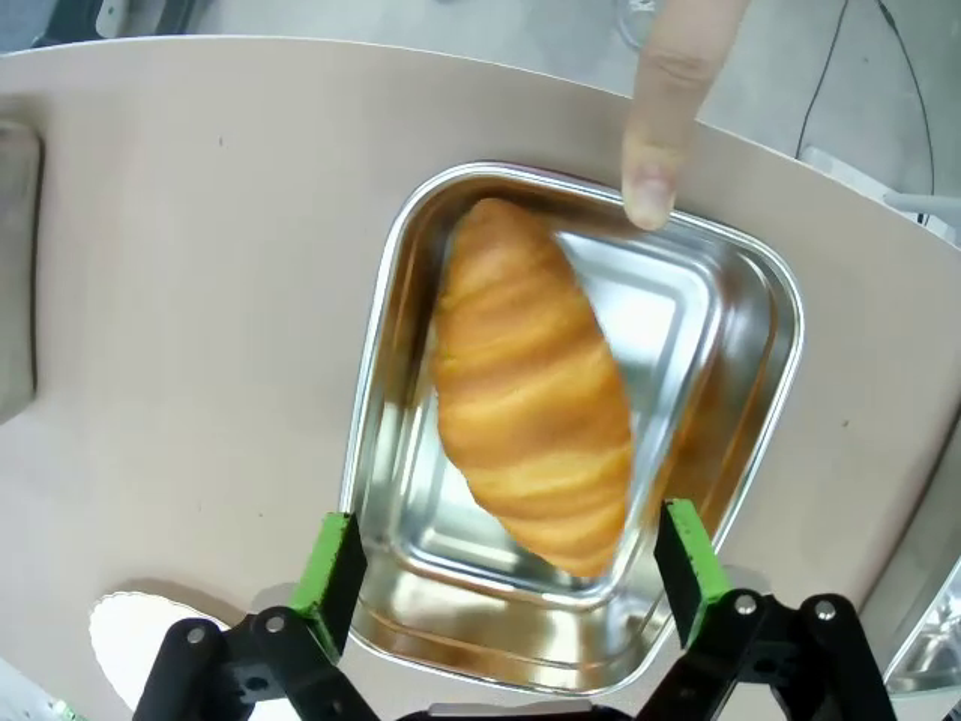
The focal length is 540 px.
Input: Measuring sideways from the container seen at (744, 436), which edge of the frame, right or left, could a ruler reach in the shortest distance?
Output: Right.
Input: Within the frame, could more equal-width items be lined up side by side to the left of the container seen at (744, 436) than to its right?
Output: Yes.
